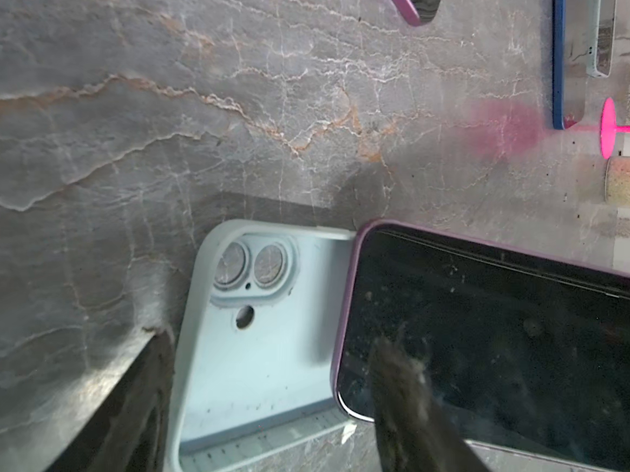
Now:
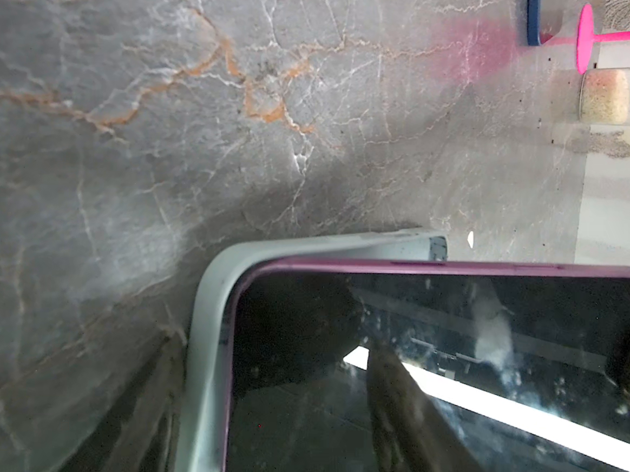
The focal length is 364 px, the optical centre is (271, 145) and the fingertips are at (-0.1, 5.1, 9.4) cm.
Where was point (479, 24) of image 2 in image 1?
[512, 108]
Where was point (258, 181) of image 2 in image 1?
[362, 199]
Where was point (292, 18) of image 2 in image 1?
[389, 96]
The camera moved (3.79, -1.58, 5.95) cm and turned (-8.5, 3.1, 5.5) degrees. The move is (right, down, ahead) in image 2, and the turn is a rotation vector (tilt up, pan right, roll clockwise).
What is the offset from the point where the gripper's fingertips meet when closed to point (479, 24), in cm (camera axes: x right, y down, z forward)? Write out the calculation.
Match in image 1: (512, 108)
Lens distortion: small
Corrected for the turn = (512, 108) rotated by (8.5, -3.1, -5.5) degrees = (484, 32)
Parallax in y = 32 − 24 = 8 px, too small to triangulate
Estimated depth ≈ 21.4 cm
Right of the camera ≈ 12.2 cm
Down from the camera ≈ -6.7 cm
From the fingertips = (right, down, depth) − fingertips = (12.2, -6.7, 21.4) − (-0.1, 5.1, 9.4) = (12.3, -11.8, 12.0) cm
Between the fingers? no
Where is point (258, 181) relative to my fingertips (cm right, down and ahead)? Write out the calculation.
Match in image 1: (362, 199)
Lens distortion: small
Corrected for the turn = (362, 199) rotated by (8.5, -3.1, -5.5) degrees = (343, 137)
Parallax in x = 343 − 258 = 85 px
Pixels from centre = 343 − 271 = 72 px
Depth = (focal length × move right − pixels from centre × move ahead) / parallax = (364 × 3.79 − 72 × 5.95) / 85 = (1379.56 − 428.4) / 85 = 951.16 / 85 = 11.2 cm
Right of the camera = (x − centre x) × depth / focal length = (258 − 271) × 11.2 / 364 = -0.4 cm
Down from the camera = (y − centre y) × depth / focal length = (181 − 145) × 11.2 / 364 = 1.1 cm
From the fingertips = (right, down, depth) − fingertips = (-0.4, 1.1, 11.2) − (-0.1, 5.1, 9.4) = (-0.3, -4.0, 1.8) cm
Between the fingers? no
